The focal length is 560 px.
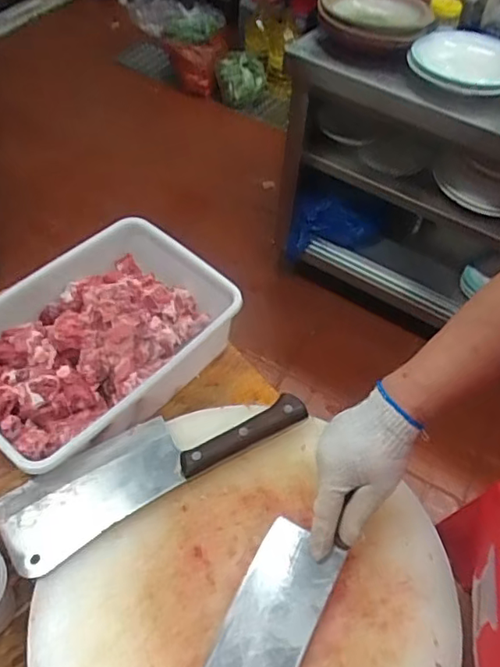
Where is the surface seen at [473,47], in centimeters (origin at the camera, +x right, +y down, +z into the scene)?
(54.7, -69.9, 133.4)

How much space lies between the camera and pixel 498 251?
1.716m

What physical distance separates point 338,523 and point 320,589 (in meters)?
0.062

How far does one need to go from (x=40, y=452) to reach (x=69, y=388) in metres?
0.085

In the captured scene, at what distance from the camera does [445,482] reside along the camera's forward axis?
4.977ft

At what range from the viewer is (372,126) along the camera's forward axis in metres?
1.576

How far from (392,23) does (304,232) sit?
0.625 metres

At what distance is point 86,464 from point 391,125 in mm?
1351

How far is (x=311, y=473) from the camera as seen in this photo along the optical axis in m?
0.627

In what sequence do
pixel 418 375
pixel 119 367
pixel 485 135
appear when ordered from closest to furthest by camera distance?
pixel 418 375 → pixel 119 367 → pixel 485 135

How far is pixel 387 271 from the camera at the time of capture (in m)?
1.838

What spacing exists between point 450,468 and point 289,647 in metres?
1.133

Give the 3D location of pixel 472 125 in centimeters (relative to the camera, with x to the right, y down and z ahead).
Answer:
(53.4, -49.8, 131.6)

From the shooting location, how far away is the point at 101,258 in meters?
0.843

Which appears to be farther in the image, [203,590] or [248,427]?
[248,427]

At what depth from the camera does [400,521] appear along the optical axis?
602mm

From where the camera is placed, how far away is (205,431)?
645 mm

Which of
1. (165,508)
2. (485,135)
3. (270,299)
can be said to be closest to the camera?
(165,508)

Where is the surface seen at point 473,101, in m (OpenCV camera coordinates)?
(0.516, -0.537, 1.266)

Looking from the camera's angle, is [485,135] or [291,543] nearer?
[291,543]

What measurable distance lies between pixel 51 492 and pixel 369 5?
151.0cm

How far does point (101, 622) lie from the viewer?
1.775 ft

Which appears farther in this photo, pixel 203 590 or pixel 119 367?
pixel 119 367
